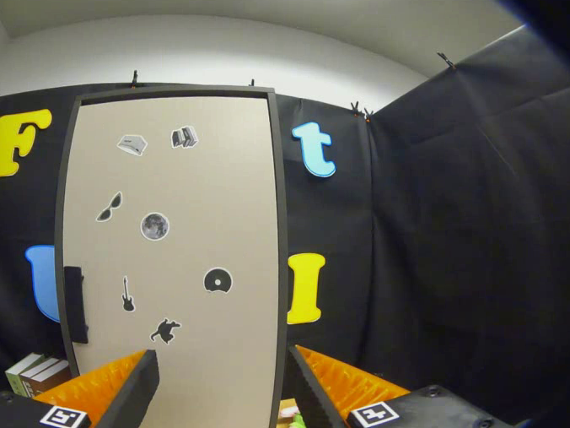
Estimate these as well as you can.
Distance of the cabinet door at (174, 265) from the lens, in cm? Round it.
38
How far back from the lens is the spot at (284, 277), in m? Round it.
0.43
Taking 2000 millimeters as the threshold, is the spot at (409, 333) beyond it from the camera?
no
